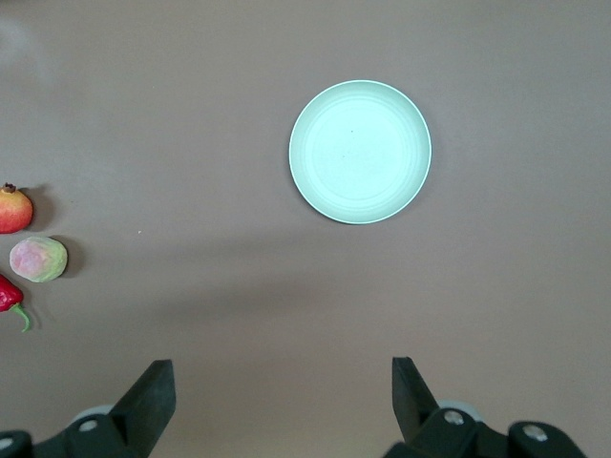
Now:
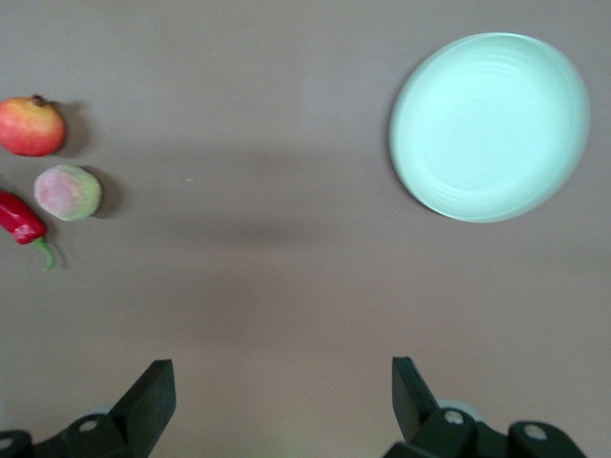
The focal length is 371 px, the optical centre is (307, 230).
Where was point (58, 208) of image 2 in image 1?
[30, 271]
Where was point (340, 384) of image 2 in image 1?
[296, 391]
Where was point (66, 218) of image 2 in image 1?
[37, 279]
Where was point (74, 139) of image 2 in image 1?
[41, 215]
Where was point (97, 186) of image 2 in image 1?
[63, 249]
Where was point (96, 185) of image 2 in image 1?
[62, 249]
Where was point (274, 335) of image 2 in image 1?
[230, 355]
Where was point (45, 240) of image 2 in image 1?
[22, 306]
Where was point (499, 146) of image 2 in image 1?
[376, 162]
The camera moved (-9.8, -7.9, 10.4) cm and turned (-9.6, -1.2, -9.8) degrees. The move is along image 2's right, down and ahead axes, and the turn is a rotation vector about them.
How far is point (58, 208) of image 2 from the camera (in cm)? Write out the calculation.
In image 1: (30, 271)
Lens distortion: small
With the camera's turn undone = (30, 271) rotated by (9.6, 1.2, 9.8) degrees = (43, 162)
Parallax in y = 162 - 208 = -46 px
Pixels from centre = 162 - 230 = -68 px
Depth = (focal length × move down - pixels from centre × move ahead) / parallax = (371 × (-7.9) - (-68) × 10.4) / (-46) = (-2930.9 - (-707.2)) / (-46) = -2223.7 / (-46) = 48.3 cm
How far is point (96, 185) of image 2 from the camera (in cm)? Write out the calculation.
In image 1: (62, 249)
Lens distortion: small
With the camera's turn undone = (62, 249) rotated by (9.6, 1.2, 9.8) degrees = (75, 146)
Parallax in y = 146 - 185 = -39 px
Pixels from centre = 146 - 230 = -84 px
Depth = (focal length × move down - pixels from centre × move ahead) / parallax = (371 × (-7.9) - (-84) × 10.4) / (-39) = (-2930.9 - (-873.6)) / (-39) = -2057.3 / (-39) = 52.8 cm
